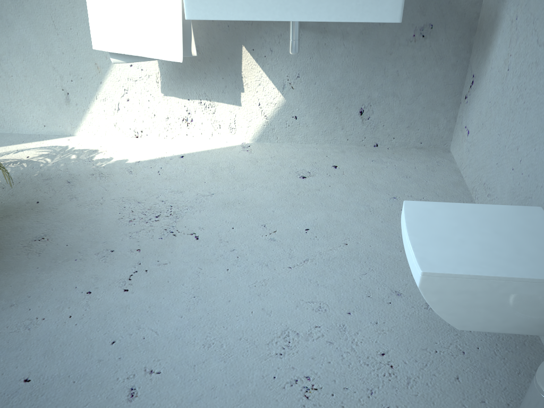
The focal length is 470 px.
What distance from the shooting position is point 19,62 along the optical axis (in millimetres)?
2347

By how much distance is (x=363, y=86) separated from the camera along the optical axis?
2.24 m

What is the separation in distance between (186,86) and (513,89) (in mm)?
1451

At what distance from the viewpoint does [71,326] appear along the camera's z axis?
1412 mm

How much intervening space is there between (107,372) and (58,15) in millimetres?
1716

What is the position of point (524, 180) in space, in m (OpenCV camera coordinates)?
(0.81, -0.08, 1.52)

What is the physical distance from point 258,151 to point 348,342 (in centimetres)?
124

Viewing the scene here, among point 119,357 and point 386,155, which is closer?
point 119,357

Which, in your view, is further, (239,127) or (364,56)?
(239,127)

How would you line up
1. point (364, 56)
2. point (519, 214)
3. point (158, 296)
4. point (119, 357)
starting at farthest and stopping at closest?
point (364, 56) → point (158, 296) → point (119, 357) → point (519, 214)

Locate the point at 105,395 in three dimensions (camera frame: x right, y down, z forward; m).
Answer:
(-0.43, 0.49, 1.22)

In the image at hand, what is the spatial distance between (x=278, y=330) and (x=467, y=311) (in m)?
0.55

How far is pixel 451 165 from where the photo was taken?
2.23 metres

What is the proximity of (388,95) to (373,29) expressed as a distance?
0.32 m

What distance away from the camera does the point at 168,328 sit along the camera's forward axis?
4.60 feet

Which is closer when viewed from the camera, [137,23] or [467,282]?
[467,282]

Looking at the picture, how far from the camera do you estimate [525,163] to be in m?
1.51

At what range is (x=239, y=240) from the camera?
5.77 ft

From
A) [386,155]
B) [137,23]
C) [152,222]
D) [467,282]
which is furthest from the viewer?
[386,155]

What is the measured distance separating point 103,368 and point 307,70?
1.56 m

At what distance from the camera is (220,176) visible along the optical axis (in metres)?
2.16

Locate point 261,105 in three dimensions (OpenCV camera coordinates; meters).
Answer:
(-0.05, -0.49, 2.34)

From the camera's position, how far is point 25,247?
1.73 metres
